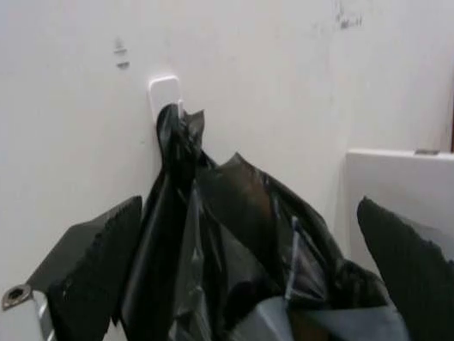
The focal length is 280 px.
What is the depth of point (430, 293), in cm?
8.5
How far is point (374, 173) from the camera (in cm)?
69.0
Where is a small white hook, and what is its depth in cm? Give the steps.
Position in the image: (164, 88)
Endpoints: (149, 101), (181, 94)
Size in the image = √((181 - 149)² + (101 - 94)²) = 33 px
Actual size ≈ 5.0 cm
Distance = focal length × actual size / size in the image = 280 × 5.0 / 33 = 42.4 cm
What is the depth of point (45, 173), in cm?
31.9
